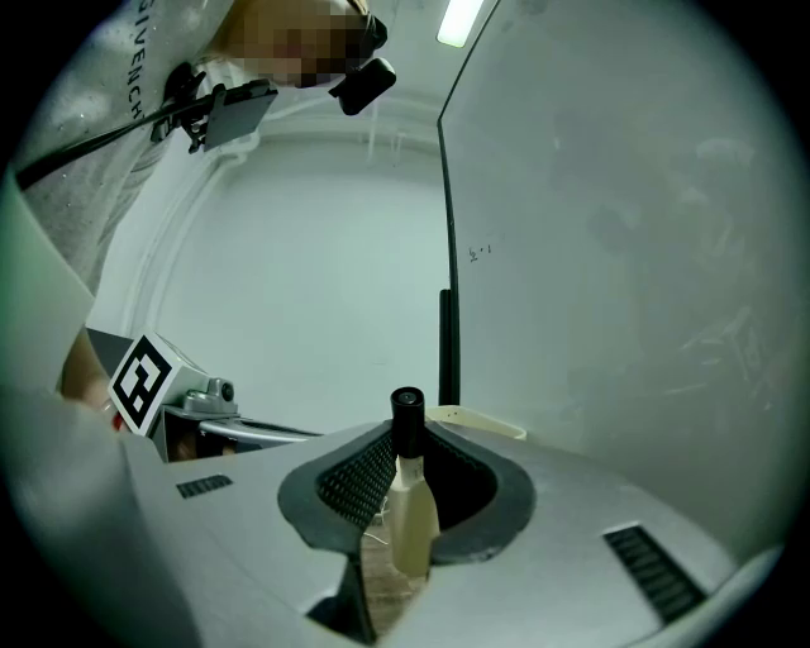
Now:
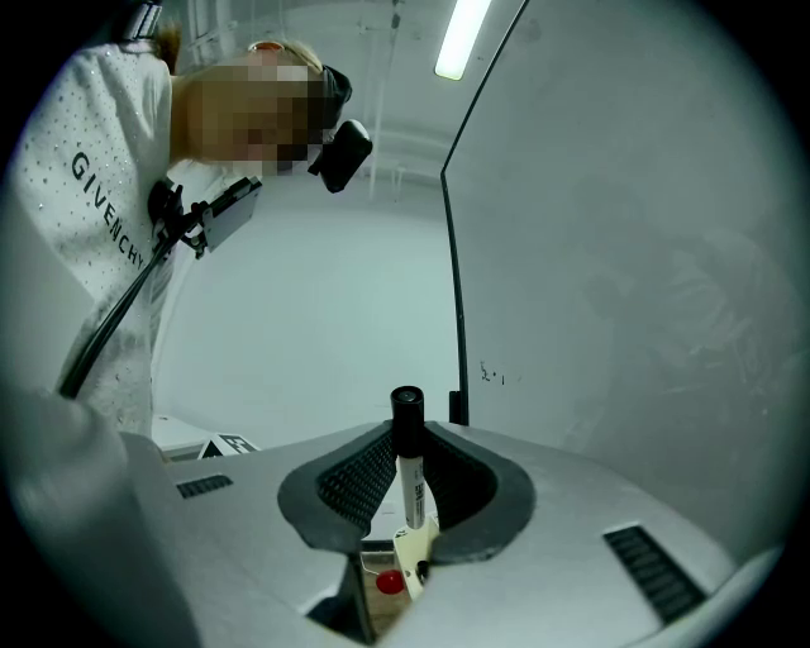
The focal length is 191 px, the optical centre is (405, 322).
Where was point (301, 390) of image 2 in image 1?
[295, 349]
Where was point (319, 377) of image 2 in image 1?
[313, 336]
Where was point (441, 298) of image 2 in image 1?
[436, 262]
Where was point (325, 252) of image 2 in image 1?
[321, 214]
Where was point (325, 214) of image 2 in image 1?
[328, 176]
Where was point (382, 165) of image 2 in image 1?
[382, 130]
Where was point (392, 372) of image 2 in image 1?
[386, 332]
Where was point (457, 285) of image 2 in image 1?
[448, 201]
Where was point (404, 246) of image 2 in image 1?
[401, 210]
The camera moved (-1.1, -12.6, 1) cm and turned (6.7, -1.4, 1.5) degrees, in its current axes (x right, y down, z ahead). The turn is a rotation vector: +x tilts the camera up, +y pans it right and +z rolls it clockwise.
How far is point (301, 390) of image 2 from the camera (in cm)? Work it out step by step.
In image 1: (295, 349)
Lens distortion: too large to triangulate
Depth ~ 121.5 cm
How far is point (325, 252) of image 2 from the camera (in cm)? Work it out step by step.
In image 1: (321, 214)
Lens distortion: too large to triangulate
Depth ~ 157.8 cm
